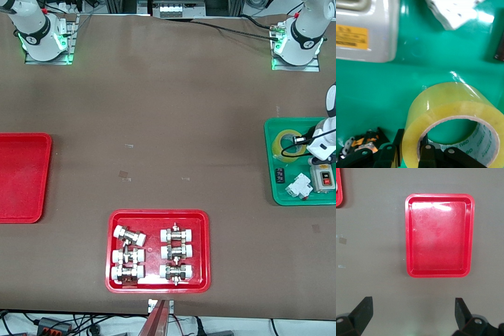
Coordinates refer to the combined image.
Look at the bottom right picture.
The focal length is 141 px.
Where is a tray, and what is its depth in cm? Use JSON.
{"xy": [408, 234], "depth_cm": 55.0}
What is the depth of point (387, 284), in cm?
61.9
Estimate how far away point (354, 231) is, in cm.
56.7
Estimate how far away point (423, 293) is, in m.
0.63
